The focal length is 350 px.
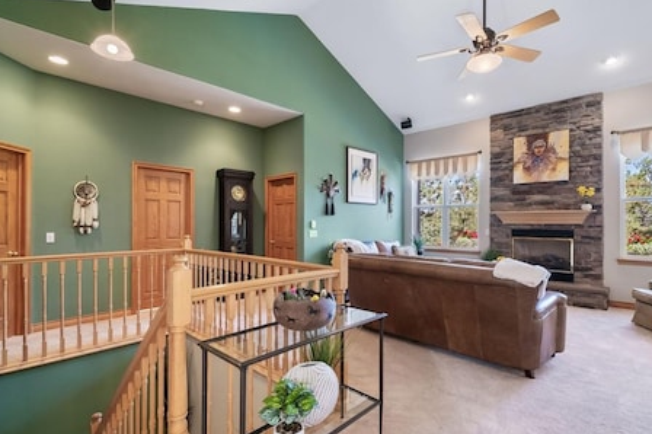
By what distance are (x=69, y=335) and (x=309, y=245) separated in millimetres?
3084

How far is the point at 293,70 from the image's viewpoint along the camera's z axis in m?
5.34

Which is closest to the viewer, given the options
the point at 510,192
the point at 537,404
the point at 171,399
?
the point at 171,399

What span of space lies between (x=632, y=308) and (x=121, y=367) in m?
6.65

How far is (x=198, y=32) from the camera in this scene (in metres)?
4.29

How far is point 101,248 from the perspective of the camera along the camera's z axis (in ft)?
15.1

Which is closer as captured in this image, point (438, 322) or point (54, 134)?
point (438, 322)

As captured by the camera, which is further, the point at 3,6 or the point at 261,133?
the point at 261,133

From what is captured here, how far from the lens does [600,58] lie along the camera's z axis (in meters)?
4.62

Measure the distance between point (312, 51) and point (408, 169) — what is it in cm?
327

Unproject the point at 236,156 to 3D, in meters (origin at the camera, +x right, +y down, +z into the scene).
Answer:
(-1.46, -1.02, 5.92)

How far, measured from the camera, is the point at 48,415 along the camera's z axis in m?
3.32

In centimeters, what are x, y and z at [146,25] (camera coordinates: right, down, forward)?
(-193, -209, 391)

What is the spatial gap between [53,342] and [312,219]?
3369 mm

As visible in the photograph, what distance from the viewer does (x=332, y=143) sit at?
5979mm

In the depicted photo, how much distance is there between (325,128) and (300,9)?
176cm

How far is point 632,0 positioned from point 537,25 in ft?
6.97

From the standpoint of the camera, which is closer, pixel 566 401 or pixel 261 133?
pixel 566 401

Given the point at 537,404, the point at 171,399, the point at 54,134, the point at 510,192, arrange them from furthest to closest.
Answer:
the point at 510,192 > the point at 54,134 > the point at 537,404 > the point at 171,399

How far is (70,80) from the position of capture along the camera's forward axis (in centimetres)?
441

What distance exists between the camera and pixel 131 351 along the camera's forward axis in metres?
3.80

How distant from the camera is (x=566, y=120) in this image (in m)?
5.45

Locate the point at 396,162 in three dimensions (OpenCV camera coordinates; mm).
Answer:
(1570, -1198, 7480)
